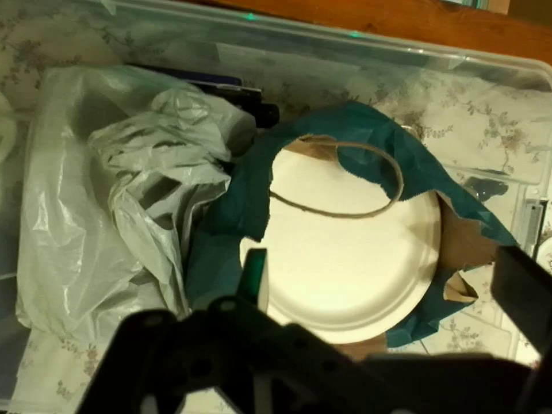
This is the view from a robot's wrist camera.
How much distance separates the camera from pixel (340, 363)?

The depth is 8.5 cm.

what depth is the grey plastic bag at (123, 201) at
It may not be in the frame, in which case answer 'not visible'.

That's 38.3 cm.

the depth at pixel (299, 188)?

Approximately 47.7 cm.

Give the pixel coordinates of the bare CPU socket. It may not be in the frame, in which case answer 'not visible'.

not visible

